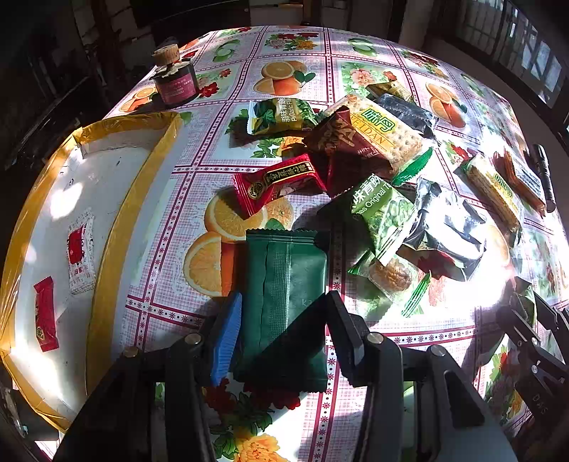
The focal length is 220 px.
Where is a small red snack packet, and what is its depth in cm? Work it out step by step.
Pixel: (261, 186)
Opposite edges: (237, 196), (315, 170)
Span in pixels = √((315 - 237)² + (196 - 170)²) = 82 px
Real span ≈ 5.8 cm
Distance from the camera = focal length × real span / span in pixels = 220 × 5.8 / 82 = 15.6 cm
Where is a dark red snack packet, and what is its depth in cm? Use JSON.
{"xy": [342, 156], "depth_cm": 14.2}
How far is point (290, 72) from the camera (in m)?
0.243
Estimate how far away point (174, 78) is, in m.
0.197
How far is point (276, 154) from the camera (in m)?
0.180
